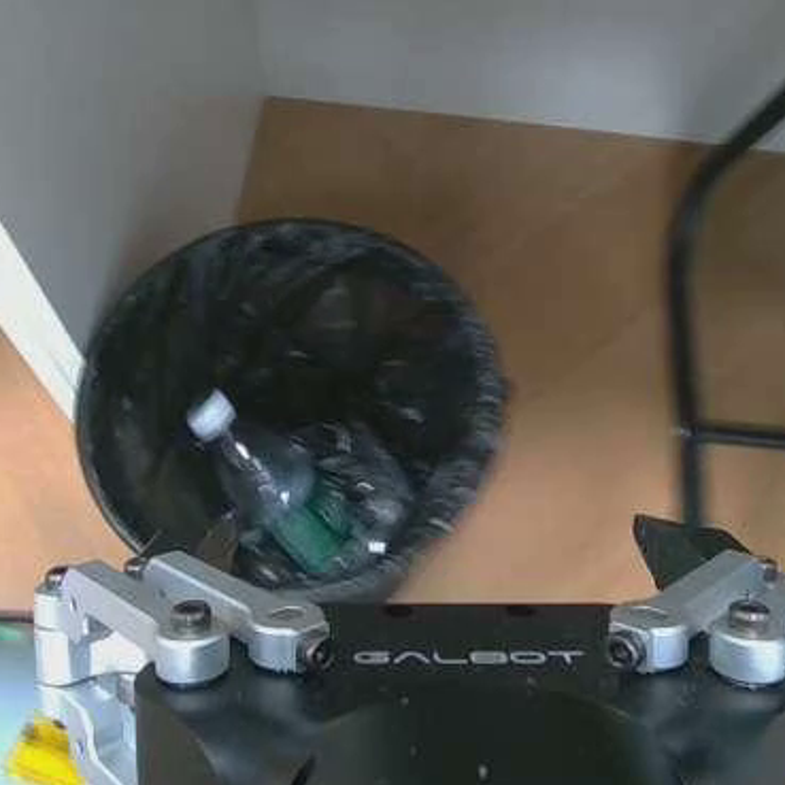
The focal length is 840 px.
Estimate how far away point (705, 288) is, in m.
0.862
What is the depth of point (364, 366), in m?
0.645
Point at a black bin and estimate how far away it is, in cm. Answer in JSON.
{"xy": [315, 322], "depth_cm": 61.3}
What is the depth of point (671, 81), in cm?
88.5
